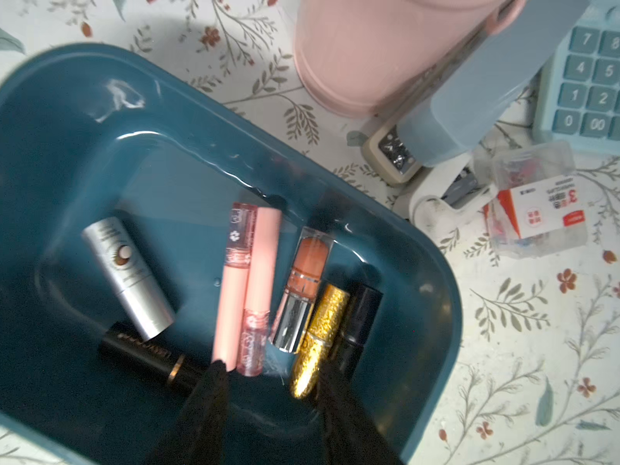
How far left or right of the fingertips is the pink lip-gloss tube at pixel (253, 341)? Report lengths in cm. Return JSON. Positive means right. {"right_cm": -1.7}
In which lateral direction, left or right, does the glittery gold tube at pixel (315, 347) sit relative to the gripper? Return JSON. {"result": "right"}
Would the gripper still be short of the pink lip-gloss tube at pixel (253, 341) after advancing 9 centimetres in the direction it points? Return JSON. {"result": false}
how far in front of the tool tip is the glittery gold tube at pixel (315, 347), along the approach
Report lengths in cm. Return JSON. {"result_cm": 5.8}
